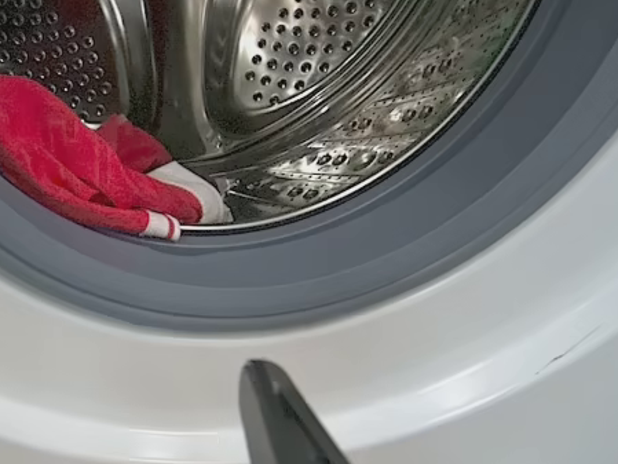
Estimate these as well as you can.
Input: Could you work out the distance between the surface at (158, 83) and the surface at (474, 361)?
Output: About 33cm.
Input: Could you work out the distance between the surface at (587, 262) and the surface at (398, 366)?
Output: About 9cm.
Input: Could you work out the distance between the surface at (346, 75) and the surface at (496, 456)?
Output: About 33cm.
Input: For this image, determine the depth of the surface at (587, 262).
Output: Its depth is about 34cm.
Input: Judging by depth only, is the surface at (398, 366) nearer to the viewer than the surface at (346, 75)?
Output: yes
